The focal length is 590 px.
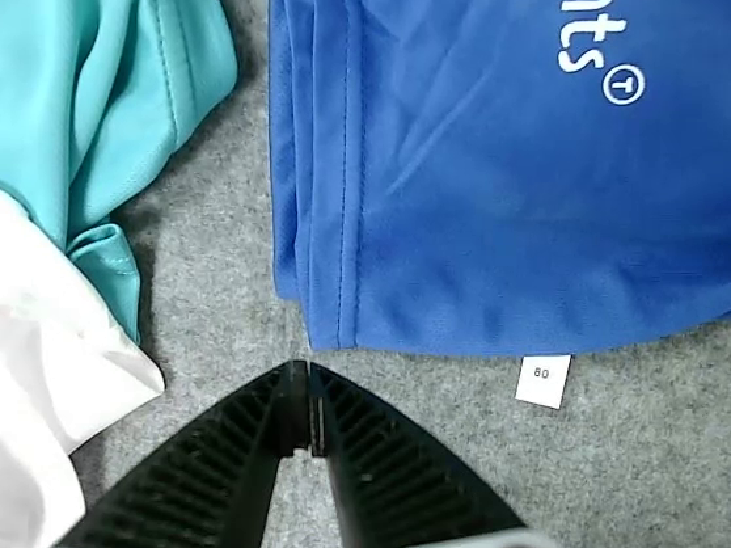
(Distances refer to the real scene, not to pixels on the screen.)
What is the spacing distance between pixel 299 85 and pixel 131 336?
111 mm

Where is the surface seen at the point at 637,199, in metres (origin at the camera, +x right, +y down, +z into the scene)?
(0.088, -0.024, 0.200)

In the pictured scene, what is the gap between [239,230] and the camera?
0.218m

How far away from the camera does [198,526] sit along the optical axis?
0.083 metres

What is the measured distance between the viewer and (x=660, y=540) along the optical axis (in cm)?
21.9

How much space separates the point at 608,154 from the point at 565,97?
23mm

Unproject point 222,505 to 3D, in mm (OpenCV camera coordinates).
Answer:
(-22, 35, 88)

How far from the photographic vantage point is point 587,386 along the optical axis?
0.700 ft

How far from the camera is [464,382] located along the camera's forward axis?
8.57 inches

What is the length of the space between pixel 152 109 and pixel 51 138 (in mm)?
33

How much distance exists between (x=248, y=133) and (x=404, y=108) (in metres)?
0.056

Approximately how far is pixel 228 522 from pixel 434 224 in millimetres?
139

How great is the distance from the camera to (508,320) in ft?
0.674

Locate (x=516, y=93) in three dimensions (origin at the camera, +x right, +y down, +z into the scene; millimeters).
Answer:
(49, -58, 197)

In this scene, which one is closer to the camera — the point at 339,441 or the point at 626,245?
the point at 339,441

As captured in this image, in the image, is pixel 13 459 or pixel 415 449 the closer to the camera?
pixel 415 449

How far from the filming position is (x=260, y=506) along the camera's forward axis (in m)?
0.105

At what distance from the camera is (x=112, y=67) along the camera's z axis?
0.181 m

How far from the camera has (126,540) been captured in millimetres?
80

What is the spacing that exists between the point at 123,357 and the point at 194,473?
140mm

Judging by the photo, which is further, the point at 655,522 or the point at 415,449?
the point at 655,522
